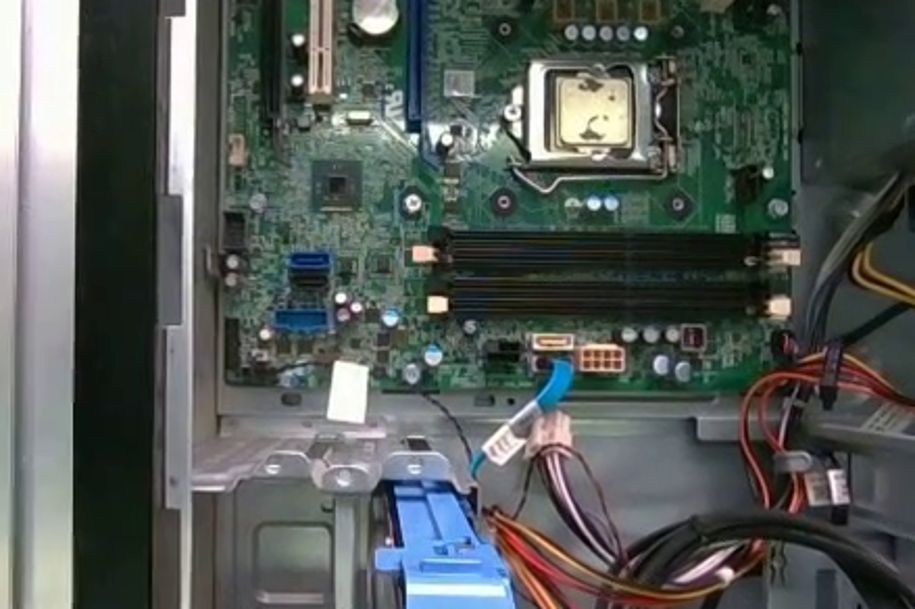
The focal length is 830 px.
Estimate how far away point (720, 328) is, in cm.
35.7
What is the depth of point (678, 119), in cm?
35.6
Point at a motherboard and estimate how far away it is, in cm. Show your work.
Position in the image: (507, 153)
Edges: (228, 114), (790, 114)
Size in the image = 790 - 228 = 562 px
True size ≈ 24.7 cm
Distance = focal length × true size / size in the image = 830 × 24.7 / 562 = 36.5 cm
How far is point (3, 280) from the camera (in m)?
0.37
